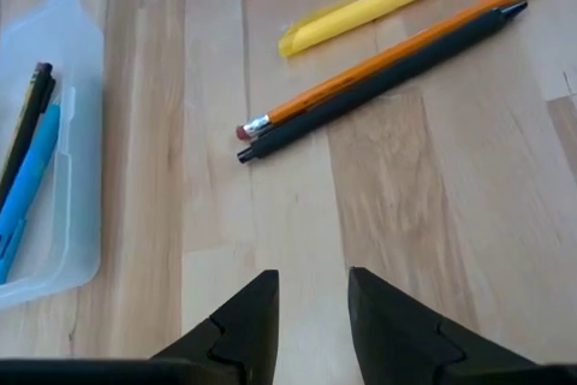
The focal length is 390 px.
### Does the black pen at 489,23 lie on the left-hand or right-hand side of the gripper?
right

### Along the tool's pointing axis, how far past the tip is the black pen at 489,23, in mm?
91

